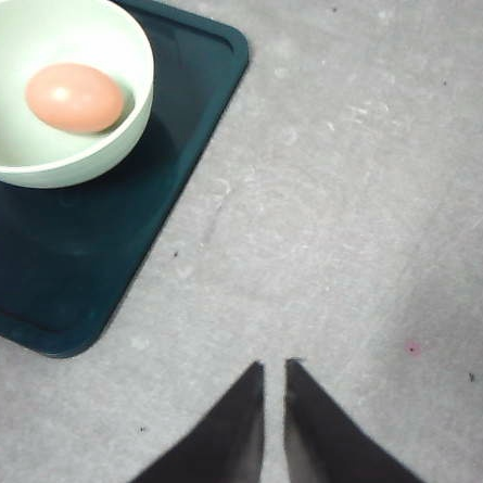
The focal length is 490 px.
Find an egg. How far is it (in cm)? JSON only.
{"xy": [75, 98], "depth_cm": 30.8}
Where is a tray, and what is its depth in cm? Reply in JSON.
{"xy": [37, 266], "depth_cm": 30.7}
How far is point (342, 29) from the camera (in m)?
0.39
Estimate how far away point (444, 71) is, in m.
0.38
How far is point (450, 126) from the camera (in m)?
0.36
